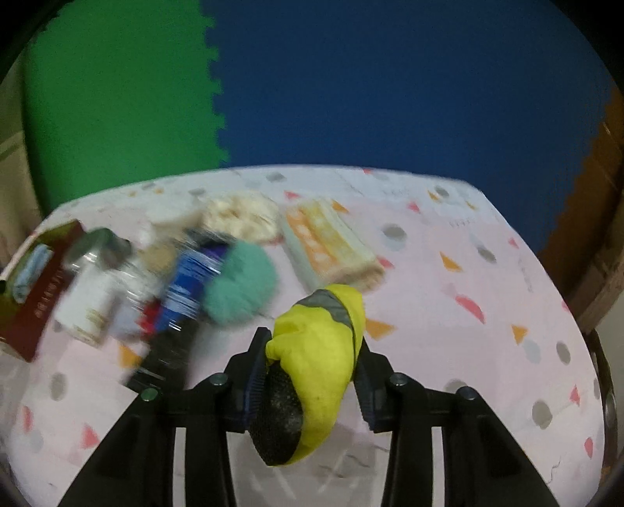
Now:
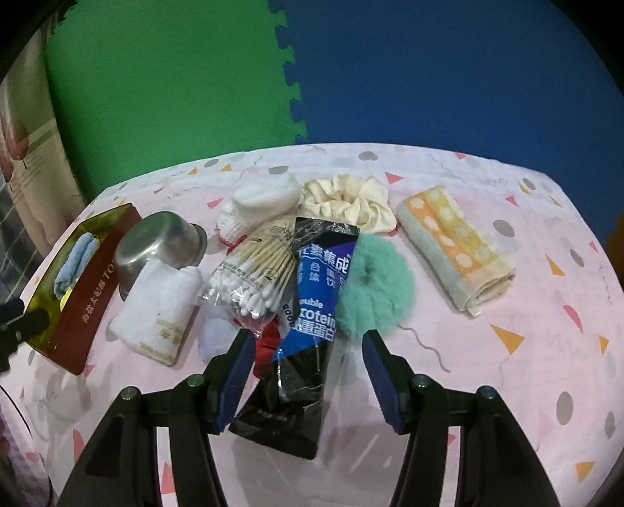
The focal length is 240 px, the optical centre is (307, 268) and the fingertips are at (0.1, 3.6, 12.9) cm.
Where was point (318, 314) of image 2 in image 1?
[184, 298]
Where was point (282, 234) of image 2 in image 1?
[174, 243]
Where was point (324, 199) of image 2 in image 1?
[219, 216]
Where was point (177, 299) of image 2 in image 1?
[101, 293]
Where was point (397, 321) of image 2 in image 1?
[252, 308]
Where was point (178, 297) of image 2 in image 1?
[102, 292]
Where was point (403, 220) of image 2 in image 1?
[283, 229]
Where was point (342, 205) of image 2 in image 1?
[230, 220]
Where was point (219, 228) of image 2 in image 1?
[138, 240]
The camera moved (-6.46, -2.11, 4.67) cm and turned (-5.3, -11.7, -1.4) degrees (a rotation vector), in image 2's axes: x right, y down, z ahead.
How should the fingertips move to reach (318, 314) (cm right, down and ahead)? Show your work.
In image 1: (184, 298)
Lens distortion: too large to triangulate
Depth by eye ≈ 12.9 cm
Right of the camera = (x - centre x) × depth / focal length = (318 - 307) × 12.9 / 240 = 0.6 cm
Down from the camera = (y - centre y) × depth / focal length = (314 - 268) × 12.9 / 240 = 2.5 cm
Offset = (right, down, depth) - fingertips = (0.6, 2.5, 12.9) - (0.1, 3.6, 12.9) = (0.5, -1.1, 0.0) cm
Would closing now pinch that exact spot? maybe
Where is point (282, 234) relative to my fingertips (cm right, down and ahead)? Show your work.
In image 1: (174, 243)
Lens distortion: too large to triangulate
Depth by eye ≈ 17.5 cm
Right of the camera = (x - centre x) × depth / focal length = (282 - 307) × 17.5 / 240 = -1.8 cm
Down from the camera = (y - centre y) × depth / focal length = (234 - 268) × 17.5 / 240 = -2.5 cm
Offset = (right, down, depth) - fingertips = (-1.8, -2.5, 17.5) - (0.1, 3.6, 12.9) = (-1.9, -6.1, 4.6) cm
Would closing now pinch that exact spot? no
